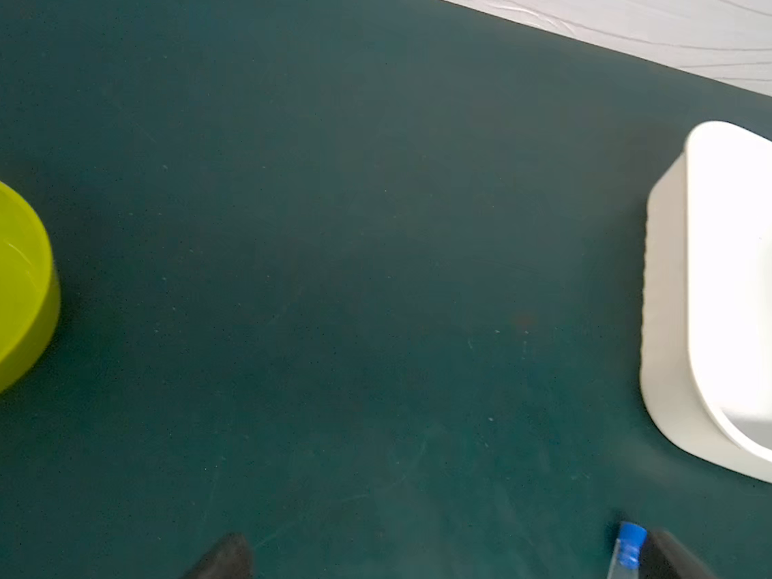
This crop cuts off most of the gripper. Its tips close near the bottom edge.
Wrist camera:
**Would a move to the left bring the gripper in line with the lime bowl at <30, 335>?
1. Yes
2. No**
1

**Moving forward 6.6 inches along where it's aimed, does the hand stay short of the lime bowl at <30, 335>?
1. No
2. Yes**
1

